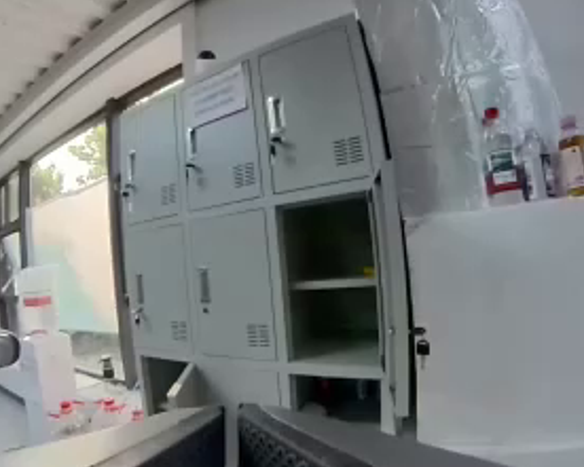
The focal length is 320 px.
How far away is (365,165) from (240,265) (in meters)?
0.42

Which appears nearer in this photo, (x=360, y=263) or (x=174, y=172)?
(x=174, y=172)

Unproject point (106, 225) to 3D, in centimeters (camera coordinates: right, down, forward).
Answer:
(-138.7, -7.3, 216.3)

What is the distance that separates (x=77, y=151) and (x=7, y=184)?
1556mm

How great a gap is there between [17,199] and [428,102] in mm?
3831

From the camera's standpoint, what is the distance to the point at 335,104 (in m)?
0.80

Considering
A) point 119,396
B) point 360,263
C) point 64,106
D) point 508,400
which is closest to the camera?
point 508,400

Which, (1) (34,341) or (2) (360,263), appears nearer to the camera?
(2) (360,263)

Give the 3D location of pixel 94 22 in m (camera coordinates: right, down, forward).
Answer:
(-1.257, -1.435, 1.663)

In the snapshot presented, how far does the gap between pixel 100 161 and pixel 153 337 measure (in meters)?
1.90

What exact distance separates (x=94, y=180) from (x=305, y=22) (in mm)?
1972

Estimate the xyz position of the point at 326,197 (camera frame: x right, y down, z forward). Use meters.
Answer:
(0.088, -0.090, 0.803)

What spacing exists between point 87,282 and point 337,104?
7.856 ft

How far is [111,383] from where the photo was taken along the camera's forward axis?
2.03m

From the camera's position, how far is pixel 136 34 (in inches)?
66.54

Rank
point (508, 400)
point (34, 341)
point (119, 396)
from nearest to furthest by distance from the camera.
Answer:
point (508, 400), point (34, 341), point (119, 396)

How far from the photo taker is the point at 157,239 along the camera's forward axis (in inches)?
39.51

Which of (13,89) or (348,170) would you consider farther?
(13,89)

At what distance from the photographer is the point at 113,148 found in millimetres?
2142

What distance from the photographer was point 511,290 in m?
0.58

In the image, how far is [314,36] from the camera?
0.82 meters

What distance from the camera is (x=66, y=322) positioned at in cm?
237.4

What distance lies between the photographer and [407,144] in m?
0.80
